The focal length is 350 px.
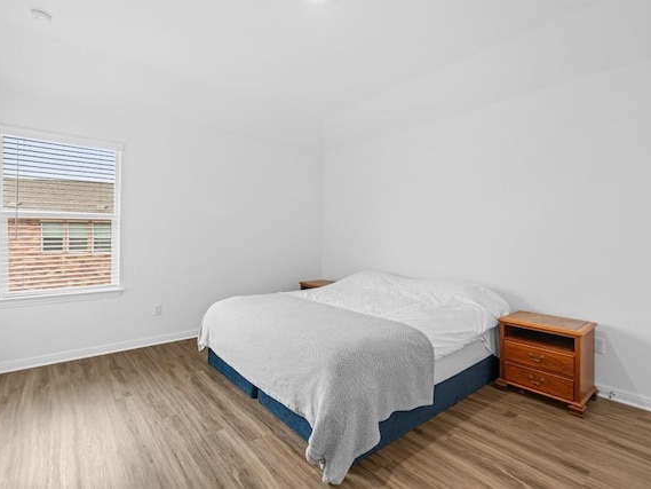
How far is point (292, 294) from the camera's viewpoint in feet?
11.1

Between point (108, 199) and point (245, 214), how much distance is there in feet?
4.77

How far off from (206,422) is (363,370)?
116 cm

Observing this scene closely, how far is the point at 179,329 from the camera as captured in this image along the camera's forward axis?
400 cm

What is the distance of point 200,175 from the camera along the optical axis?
409 centimetres

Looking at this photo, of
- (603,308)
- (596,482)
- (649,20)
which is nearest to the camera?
(596,482)

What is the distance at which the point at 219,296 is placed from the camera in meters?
4.27

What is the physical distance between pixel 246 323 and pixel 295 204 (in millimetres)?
2616

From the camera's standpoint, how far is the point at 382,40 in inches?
104

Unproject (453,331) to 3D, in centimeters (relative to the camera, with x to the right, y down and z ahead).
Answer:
(89, 60, 244)

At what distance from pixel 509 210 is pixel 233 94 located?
2.89 m

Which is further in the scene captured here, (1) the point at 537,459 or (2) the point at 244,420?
(2) the point at 244,420

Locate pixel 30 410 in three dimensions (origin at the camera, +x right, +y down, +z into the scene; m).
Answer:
(-1.97, 1.11, 2.43)

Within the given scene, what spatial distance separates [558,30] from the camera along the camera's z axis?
237 cm

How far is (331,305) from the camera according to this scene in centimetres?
302

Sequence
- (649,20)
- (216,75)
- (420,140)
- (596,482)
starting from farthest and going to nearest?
(420,140)
(216,75)
(649,20)
(596,482)

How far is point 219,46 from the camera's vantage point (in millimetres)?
2744

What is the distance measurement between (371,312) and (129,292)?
2.52 m

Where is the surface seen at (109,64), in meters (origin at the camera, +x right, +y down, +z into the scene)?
(-1.77, -1.47, 2.96)

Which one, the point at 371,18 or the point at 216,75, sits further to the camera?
the point at 216,75

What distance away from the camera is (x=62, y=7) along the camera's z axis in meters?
2.32

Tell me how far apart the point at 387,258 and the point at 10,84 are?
3.87m
